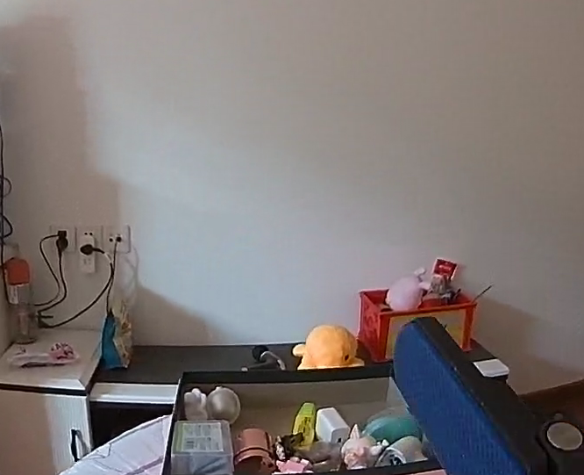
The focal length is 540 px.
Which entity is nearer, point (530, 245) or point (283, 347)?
point (283, 347)

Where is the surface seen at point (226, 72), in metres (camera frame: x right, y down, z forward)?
(-0.189, -0.495, 1.566)

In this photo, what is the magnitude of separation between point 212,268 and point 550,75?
137.6 cm

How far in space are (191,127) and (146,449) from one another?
1.17m

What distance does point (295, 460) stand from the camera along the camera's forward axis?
1.640 feet

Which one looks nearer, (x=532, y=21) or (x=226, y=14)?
(x=226, y=14)

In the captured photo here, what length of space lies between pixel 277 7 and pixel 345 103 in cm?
36.2

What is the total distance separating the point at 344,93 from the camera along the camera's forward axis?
1.64 meters

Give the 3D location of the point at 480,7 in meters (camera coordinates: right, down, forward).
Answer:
(0.692, -0.753, 1.677)

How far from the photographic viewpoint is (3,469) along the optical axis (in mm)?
1283

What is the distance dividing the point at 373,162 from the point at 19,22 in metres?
1.21

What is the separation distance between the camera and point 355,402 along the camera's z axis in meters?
0.70

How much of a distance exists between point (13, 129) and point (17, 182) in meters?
0.17

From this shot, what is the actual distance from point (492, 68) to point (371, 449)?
1.55 metres

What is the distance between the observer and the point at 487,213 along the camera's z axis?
1782mm

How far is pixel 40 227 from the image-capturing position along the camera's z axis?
1.54m

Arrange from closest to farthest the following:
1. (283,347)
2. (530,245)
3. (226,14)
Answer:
(226,14) → (283,347) → (530,245)

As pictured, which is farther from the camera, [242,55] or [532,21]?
[532,21]

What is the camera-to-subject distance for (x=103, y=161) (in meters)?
1.54

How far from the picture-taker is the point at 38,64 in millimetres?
1462

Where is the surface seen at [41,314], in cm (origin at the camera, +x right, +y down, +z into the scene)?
(-77.0, 26.0, 155.6)

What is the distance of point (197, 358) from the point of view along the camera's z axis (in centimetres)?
157.3

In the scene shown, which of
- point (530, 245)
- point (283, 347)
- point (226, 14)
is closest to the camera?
point (226, 14)
